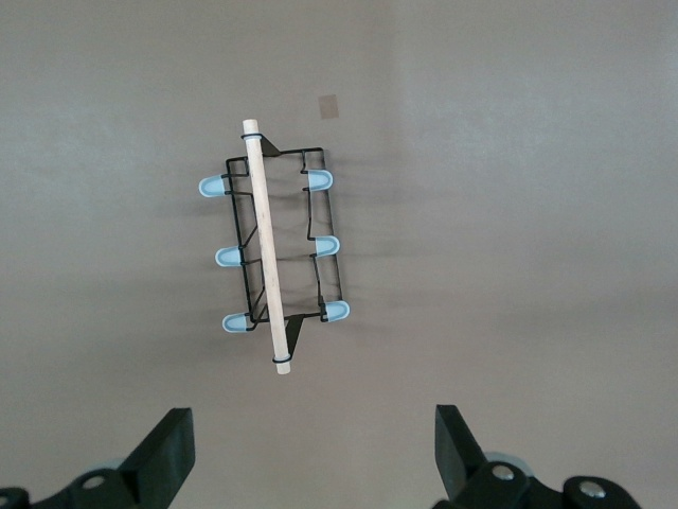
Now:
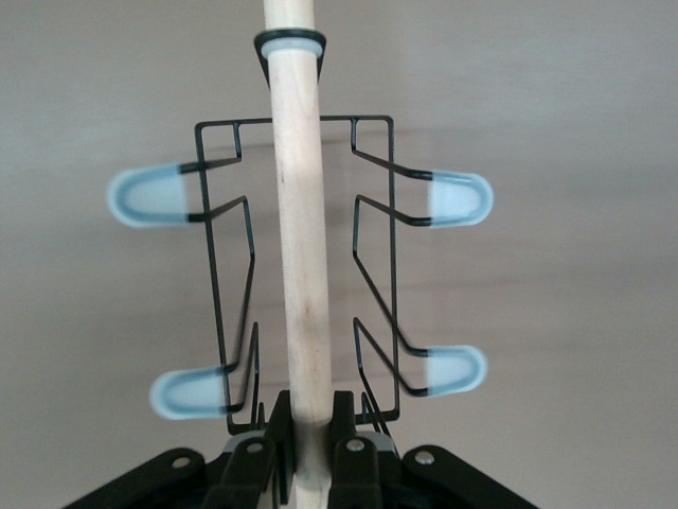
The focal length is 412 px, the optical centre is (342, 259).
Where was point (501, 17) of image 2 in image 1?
[461, 85]
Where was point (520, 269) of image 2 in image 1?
[474, 247]
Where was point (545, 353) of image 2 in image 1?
[491, 307]
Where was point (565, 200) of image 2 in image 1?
[502, 201]
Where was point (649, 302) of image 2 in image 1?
[560, 273]
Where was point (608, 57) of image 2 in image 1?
[526, 113]
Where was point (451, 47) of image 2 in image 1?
[430, 100]
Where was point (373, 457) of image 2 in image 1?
on the gripper
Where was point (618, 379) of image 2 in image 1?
[541, 328]
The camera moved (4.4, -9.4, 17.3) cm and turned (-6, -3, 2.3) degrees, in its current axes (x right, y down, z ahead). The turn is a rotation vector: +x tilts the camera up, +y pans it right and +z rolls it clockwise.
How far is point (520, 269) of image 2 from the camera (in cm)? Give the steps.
Match in image 1: (474, 247)
Lens distortion: small
Corrected for the turn = (474, 247) rotated by (6, 3, -2.3) degrees = (498, 197)
Disparity in y = 197 - 269 = -72 px
Pixels from centre = 197 - 259 = -62 px
Depth = (focal length * move down - pixels from centre * move ahead) / disparity = (412 * (-9.4) - (-62) * 17.3) / (-72) = (-3872.8 - (-1072.6)) / (-72) = -2800.2 / (-72) = 38.9 cm
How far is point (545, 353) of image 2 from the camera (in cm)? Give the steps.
Match in image 1: (491, 307)
Lens distortion: small
Corrected for the turn = (491, 307) rotated by (6, 3, -2.3) degrees = (516, 258)
Disparity in y = 258 - 353 = -95 px
Pixels from centre = 258 - 259 = -1 px
Depth = (focal length * move down - pixels from centre * move ahead) / disparity = (412 * (-9.4) - (-1) * 17.3) / (-95) = (-3872.8 - (-17.3)) / (-95) = -3855.5 / (-95) = 40.6 cm
